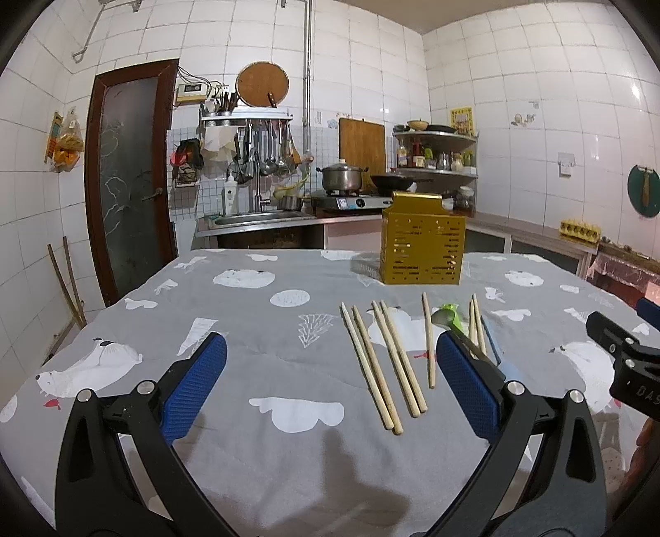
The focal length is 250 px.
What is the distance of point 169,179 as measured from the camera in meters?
1.31

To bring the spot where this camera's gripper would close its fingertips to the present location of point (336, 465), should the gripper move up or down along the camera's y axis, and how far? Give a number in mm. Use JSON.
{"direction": "down", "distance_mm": 106}

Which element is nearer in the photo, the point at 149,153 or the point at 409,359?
the point at 409,359

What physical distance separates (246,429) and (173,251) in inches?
63.31

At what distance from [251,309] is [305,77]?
181.4 cm

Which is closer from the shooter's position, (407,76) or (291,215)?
(291,215)

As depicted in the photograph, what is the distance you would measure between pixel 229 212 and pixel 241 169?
277mm

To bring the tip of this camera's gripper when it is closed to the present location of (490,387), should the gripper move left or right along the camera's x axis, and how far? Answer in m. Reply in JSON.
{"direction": "right", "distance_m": 0.052}

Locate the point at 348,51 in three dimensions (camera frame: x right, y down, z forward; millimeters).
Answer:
(158, -1754, 1567)

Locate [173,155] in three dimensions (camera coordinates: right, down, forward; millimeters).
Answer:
(-956, -656, 1252)

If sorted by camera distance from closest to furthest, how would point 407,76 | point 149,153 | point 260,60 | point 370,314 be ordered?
point 370,314 < point 149,153 < point 260,60 < point 407,76

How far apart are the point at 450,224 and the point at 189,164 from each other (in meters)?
1.43

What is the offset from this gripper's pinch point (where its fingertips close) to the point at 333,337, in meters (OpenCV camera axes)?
(0.005, 0.053, 0.164)

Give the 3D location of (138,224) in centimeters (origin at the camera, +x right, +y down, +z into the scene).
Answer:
(-124.1, -24.7, 130.0)

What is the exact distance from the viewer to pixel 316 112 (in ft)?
5.33

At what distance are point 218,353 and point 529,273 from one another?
65.4 centimetres

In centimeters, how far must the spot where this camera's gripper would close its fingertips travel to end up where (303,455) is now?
10.6

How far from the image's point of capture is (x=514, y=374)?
0.19m

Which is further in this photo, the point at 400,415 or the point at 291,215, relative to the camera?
the point at 291,215

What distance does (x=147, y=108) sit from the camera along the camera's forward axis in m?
1.09

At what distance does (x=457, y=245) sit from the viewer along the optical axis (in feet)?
1.41

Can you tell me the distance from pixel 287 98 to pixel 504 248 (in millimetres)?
1712

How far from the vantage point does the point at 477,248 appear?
144.5cm

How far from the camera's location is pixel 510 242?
1196mm

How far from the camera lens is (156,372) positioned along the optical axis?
204mm

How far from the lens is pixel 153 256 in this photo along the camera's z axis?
140.3cm

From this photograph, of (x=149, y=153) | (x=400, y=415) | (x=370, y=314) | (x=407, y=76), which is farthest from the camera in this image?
(x=407, y=76)
